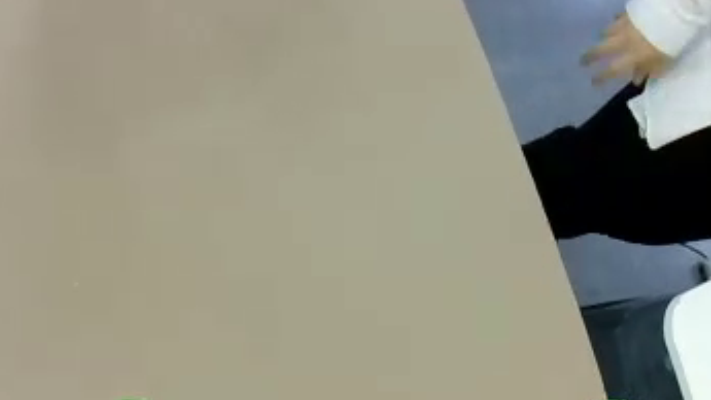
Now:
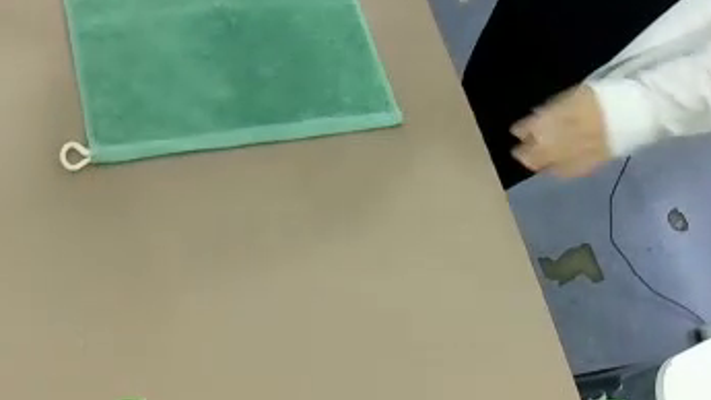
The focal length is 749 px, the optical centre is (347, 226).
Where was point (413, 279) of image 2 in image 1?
[418, 213]
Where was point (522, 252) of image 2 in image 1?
[529, 185]
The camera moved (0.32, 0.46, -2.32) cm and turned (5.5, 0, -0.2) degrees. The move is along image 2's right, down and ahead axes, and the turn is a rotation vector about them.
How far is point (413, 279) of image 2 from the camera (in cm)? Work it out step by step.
In image 1: (418, 213)
Lens distortion: small
With the camera's turn undone = (418, 213) rotated by (-5.5, 0, 0.2) degrees = (418, 285)
Shift in y = 285 - 279 = 6 px, too small to triangulate
Depth by eye ≈ 77.5 cm
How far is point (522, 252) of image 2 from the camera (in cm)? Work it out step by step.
In image 1: (529, 185)
Lens distortion: small
With the camera's turn undone = (529, 185) rotated by (-5.5, 0, 0.2) degrees = (529, 258)
Shift in x = 529 - 522 = 7 px, too small to triangulate
Depth by eye ≈ 83.8 cm
